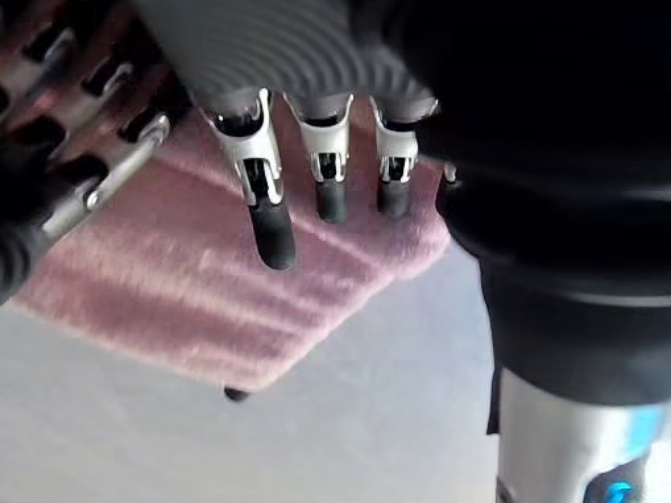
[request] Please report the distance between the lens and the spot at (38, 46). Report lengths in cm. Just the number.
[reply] 13.7
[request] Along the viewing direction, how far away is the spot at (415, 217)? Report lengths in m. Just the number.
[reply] 0.166
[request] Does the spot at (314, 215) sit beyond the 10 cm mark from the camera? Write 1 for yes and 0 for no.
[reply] 1
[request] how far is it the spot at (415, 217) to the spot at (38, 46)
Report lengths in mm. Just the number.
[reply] 138
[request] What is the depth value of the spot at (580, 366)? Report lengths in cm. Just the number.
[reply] 6.2
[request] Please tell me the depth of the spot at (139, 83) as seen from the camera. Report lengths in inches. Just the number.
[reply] 5.8
